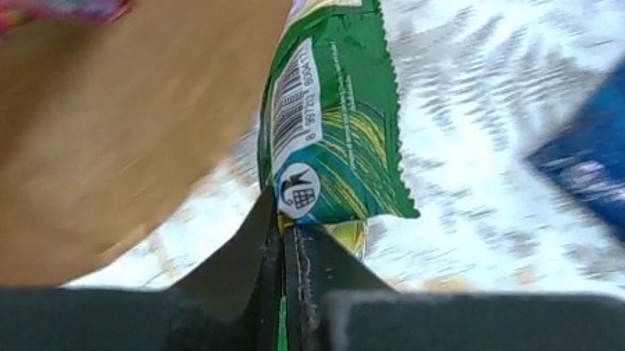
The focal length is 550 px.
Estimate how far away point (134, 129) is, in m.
0.383
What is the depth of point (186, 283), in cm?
8.2
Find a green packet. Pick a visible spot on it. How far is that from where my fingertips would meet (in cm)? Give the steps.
Where the fingertips would meet: pixel (284, 197), depth ≈ 14.9 cm
Green packet: pixel (329, 113), depth ≈ 12.5 cm
Ahead = object depth - fingertip depth = 12.5 - 14.9 = -2.4 cm
Right of the fingertips ≈ 1.1 cm
Down from the fingertips ≈ -2.2 cm
Straight-line distance = √(ahead² + right² + down²) = √((-2.4)² + 1.1² + (-2.2)²) = 3.4 cm
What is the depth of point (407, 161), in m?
0.373
